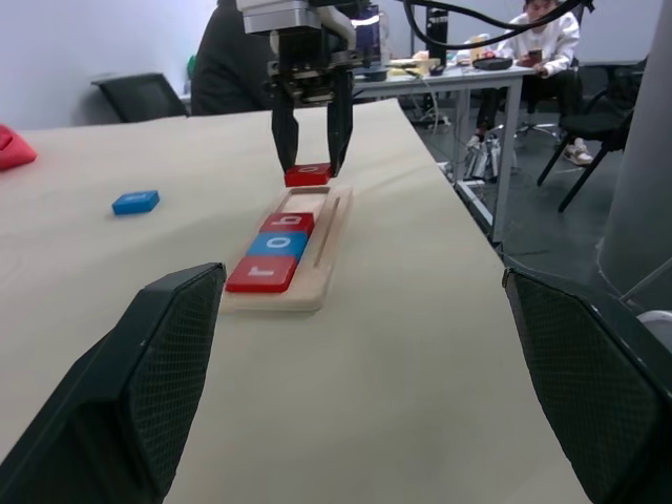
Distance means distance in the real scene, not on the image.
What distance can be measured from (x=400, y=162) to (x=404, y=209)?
129 millimetres

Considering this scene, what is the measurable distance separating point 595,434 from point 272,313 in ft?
0.52

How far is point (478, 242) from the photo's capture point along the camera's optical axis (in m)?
0.26

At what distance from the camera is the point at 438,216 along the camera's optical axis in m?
0.30

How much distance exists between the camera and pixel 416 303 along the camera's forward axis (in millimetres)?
205

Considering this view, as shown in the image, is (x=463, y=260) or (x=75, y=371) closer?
(x=75, y=371)

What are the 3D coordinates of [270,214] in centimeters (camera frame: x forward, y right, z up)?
(29.1, -4.7, 2.7)

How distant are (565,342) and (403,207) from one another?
9.67 inches

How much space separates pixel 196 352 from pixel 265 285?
0.431ft

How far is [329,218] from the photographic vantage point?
0.29m

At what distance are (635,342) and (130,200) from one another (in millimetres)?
367

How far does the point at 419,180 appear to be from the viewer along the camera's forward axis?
0.37 meters

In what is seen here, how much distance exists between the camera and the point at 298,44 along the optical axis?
27.4 cm

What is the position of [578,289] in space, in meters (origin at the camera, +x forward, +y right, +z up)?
(0.079, 0.047, -0.007)

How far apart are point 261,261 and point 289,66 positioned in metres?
0.14

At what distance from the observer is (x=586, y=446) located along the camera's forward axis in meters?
0.07

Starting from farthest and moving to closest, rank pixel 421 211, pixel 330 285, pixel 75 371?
pixel 421 211 → pixel 330 285 → pixel 75 371

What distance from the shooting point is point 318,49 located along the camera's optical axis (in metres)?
0.28

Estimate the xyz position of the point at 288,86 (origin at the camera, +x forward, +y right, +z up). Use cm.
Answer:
(30.4, -3.6, 12.3)

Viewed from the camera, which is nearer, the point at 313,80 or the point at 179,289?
the point at 179,289

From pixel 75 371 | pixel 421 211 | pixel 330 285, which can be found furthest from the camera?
pixel 421 211

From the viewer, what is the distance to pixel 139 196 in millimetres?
354

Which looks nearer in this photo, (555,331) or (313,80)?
(555,331)
